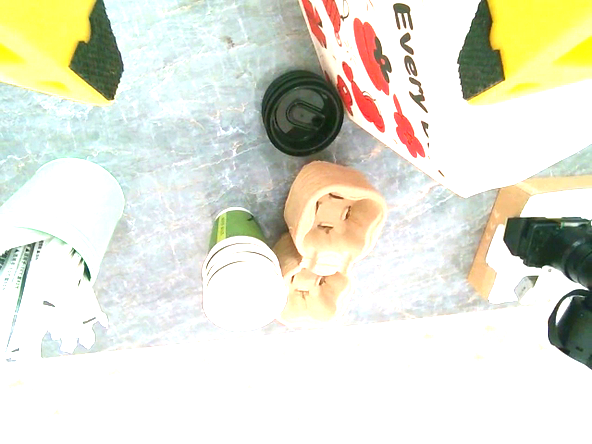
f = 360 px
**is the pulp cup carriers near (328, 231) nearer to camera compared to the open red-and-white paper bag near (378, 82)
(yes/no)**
No.

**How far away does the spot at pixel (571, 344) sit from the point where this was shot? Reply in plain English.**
The distance between the lens and the spot at pixel (571, 344) is 15.9 inches.

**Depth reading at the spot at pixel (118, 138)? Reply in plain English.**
Looking through the camera, the spot at pixel (118, 138) is about 16.9 inches away.

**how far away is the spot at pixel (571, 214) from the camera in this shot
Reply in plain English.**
The estimated depth of the spot at pixel (571, 214) from the camera is 22.0 inches.

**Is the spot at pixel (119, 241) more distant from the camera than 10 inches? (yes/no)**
Yes.

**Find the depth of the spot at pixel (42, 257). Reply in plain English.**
From the viewpoint of this photo, the spot at pixel (42, 257) is 11.4 inches away.

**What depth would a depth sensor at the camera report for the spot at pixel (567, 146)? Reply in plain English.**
From the viewpoint of this photo, the spot at pixel (567, 146) is 9.6 inches away.

